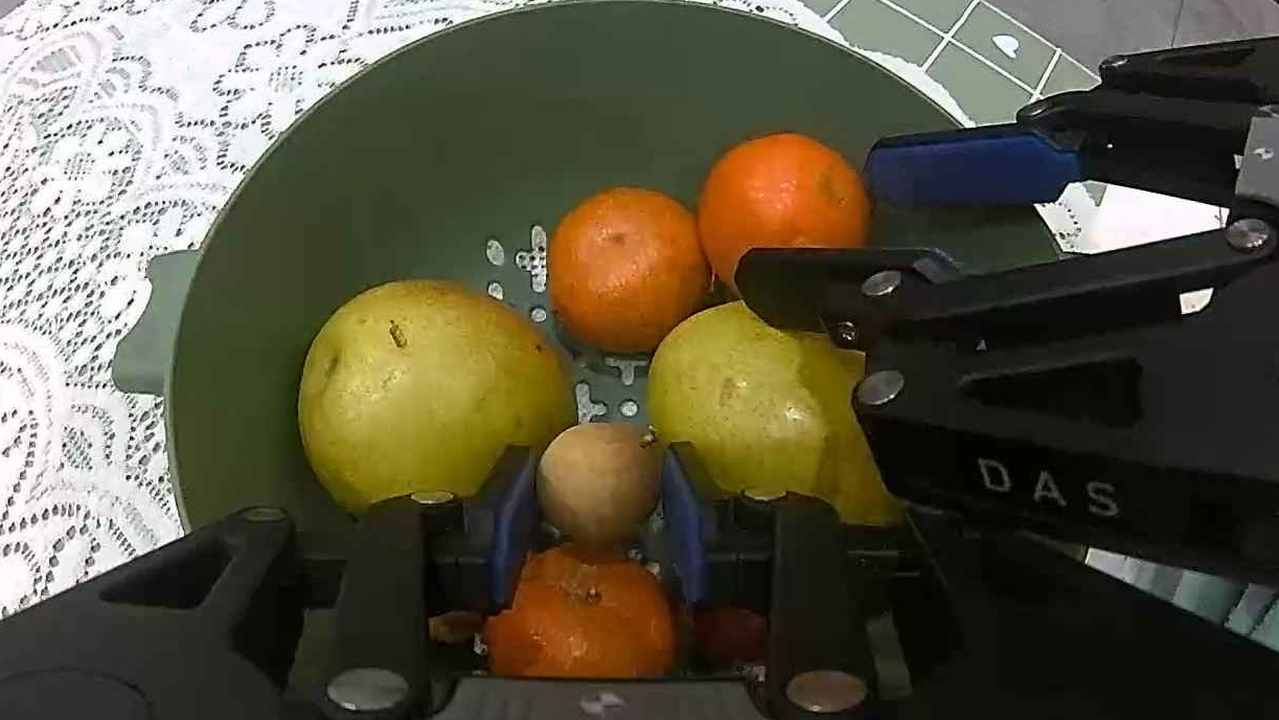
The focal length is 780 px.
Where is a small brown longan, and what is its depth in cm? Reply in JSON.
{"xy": [597, 485], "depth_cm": 14.3}
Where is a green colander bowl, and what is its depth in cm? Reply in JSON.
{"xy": [430, 144], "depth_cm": 20.3}
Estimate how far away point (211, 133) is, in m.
0.28
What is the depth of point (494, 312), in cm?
17.9
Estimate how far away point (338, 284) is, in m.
0.19
